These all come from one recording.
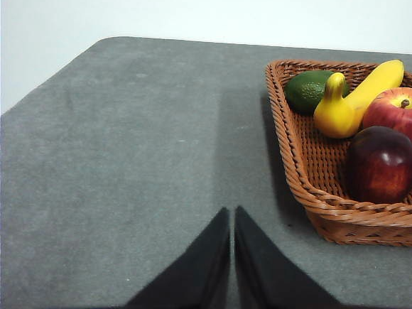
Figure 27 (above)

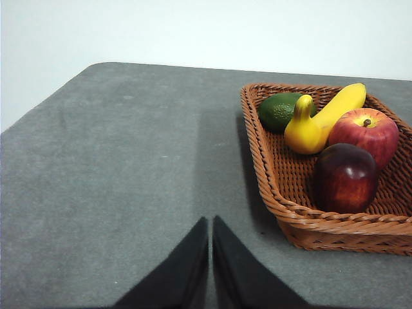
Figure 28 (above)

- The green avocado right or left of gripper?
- Right
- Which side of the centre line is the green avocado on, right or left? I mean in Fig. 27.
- Right
